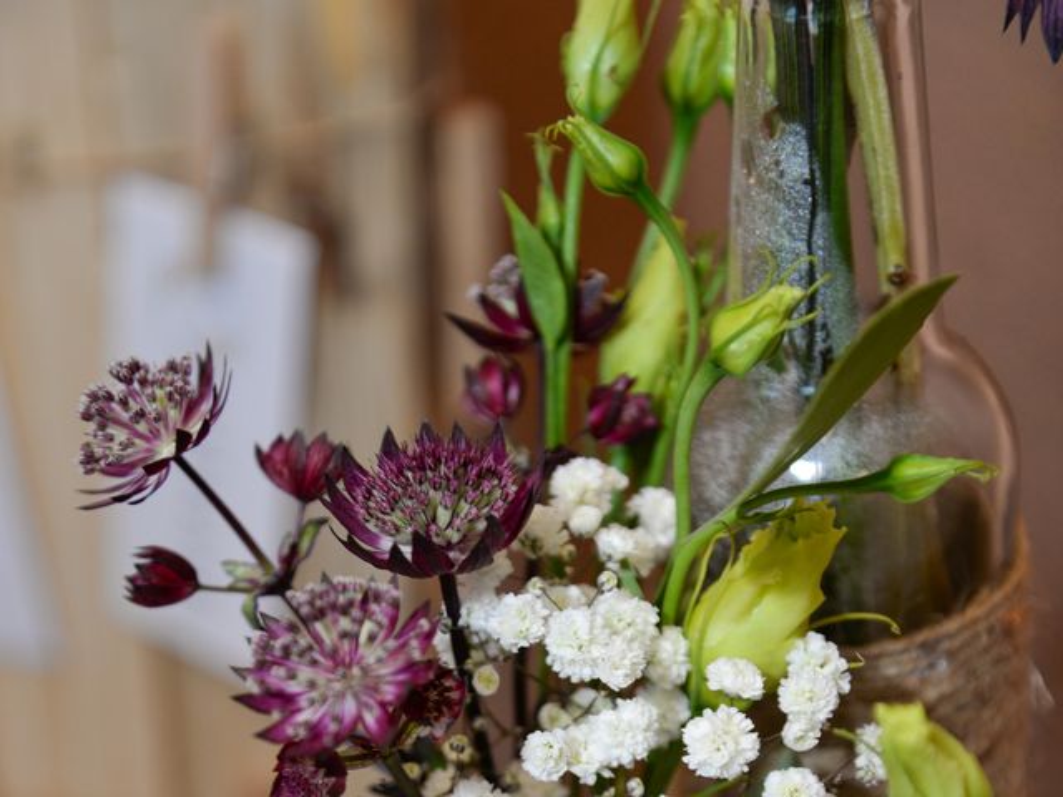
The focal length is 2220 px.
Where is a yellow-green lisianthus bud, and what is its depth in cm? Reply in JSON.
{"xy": [764, 596], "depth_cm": 38.2}
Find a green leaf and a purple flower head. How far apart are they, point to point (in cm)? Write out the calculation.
Green leaf: at (857, 372), depth: about 34.6 cm
Purple flower head: at (432, 503), depth: about 35.1 cm
Offset across the image: about 7.0 cm
Depth offset = 35.1 - 34.6 = 0.5 cm
Distance = sqrt(offset across the image^2 + depth offset^2) = sqrt(7.0^2 + 0.5^2) = 7.0 cm
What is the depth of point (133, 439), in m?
0.375
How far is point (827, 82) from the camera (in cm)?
40.1
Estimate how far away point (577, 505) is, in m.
0.407
